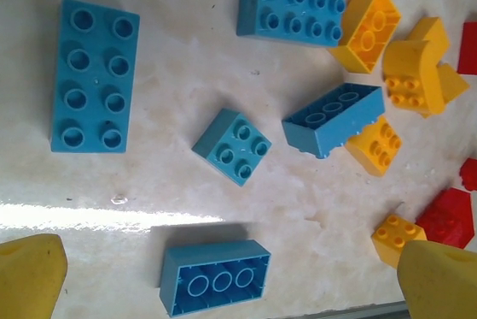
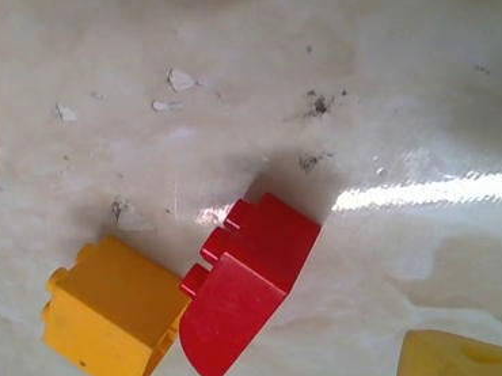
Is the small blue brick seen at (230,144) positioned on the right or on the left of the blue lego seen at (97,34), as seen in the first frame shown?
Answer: right
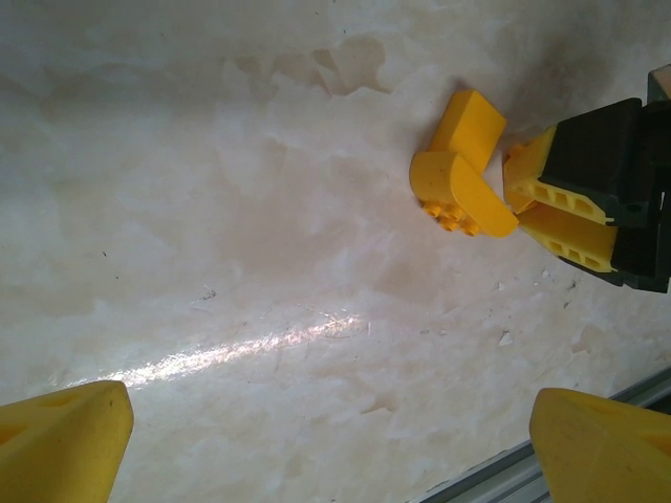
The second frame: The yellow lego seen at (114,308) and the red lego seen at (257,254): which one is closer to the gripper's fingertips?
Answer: red lego
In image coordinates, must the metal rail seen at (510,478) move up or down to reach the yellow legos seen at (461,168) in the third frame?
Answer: up
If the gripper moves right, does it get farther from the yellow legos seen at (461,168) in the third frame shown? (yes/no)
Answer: No
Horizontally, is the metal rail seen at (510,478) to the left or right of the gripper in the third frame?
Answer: right
